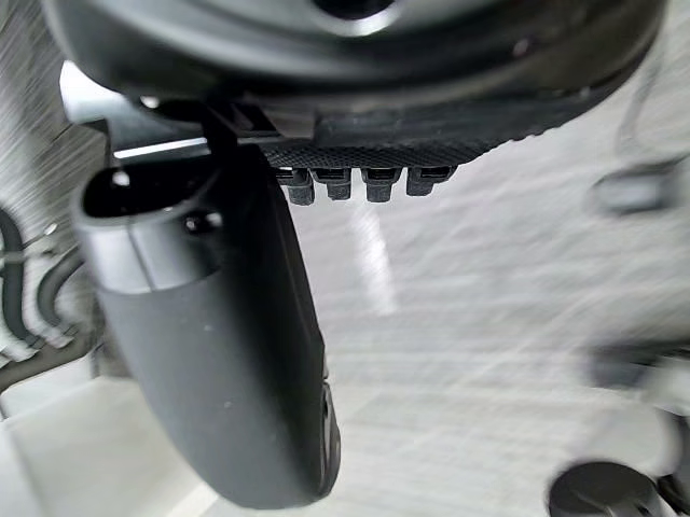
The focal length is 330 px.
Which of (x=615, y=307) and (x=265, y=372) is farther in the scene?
(x=615, y=307)

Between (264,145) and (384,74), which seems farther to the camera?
(264,145)

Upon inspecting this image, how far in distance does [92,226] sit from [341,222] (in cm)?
73.2

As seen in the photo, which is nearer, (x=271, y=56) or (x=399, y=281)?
(x=271, y=56)

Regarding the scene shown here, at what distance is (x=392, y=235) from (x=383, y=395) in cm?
40.9

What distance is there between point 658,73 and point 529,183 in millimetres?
222

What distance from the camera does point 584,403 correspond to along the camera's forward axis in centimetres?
60.5

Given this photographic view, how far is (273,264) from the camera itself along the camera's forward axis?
0.205 feet

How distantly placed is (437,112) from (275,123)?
0.030 metres

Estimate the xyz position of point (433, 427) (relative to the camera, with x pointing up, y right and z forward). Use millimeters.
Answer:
(-388, 193, 775)

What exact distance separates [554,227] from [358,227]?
386 mm

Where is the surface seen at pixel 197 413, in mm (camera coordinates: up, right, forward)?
(-28, -29, 61)

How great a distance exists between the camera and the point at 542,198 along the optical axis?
22.55 inches

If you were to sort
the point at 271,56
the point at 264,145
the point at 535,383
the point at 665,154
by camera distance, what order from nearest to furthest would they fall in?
the point at 271,56
the point at 264,145
the point at 665,154
the point at 535,383

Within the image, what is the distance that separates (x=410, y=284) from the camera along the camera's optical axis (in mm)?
723

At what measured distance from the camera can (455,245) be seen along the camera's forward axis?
2.160 feet

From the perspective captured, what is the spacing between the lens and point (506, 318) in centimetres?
64.2

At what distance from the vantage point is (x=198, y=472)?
6.8 cm

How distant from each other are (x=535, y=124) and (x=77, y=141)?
1.615m

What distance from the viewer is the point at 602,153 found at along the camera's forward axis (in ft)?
1.718

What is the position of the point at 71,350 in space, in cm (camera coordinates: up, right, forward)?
(-22.0, -70.5, 81.7)

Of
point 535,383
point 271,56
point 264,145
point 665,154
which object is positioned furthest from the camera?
point 535,383

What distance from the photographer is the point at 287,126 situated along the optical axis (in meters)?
0.062
